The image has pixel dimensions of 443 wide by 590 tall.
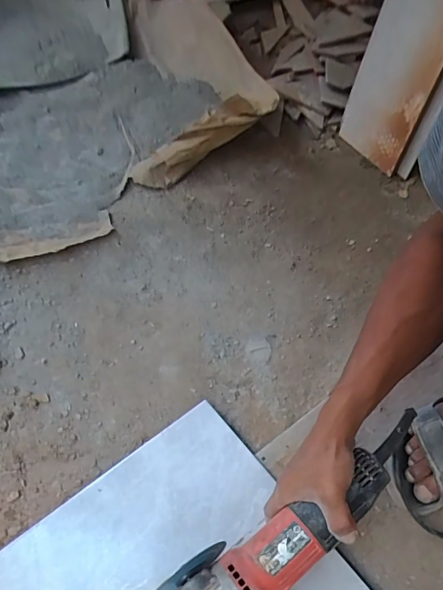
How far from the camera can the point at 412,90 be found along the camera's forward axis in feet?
2.509

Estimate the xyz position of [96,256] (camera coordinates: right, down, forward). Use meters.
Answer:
(-0.208, -0.055, 0.758)

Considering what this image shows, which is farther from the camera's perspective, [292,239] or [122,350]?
[292,239]

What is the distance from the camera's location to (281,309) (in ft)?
2.172

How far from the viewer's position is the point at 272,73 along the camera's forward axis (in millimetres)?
1060

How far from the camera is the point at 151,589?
408mm

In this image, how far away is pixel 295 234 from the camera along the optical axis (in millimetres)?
769

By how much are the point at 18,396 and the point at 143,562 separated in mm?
301

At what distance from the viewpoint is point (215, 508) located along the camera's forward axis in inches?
18.09

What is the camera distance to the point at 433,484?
0.435m

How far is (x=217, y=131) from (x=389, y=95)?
31.5cm

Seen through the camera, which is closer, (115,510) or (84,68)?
(115,510)

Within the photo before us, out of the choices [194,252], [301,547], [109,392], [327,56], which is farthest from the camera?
[327,56]

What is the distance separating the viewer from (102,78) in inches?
42.72

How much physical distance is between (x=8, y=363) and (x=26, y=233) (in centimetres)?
26.3

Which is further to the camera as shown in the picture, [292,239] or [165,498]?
[292,239]

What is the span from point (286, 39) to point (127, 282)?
2.588 feet

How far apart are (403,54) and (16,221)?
73.1 centimetres

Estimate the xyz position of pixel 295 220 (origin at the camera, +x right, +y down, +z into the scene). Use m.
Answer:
(0.140, -0.126, 0.791)

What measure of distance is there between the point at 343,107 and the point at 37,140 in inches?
25.11

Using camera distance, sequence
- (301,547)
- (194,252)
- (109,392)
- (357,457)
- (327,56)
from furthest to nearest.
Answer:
(327,56)
(194,252)
(109,392)
(357,457)
(301,547)

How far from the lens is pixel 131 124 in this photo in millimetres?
974

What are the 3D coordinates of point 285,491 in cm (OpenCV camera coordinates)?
(6.4, 19.8, 37.9)
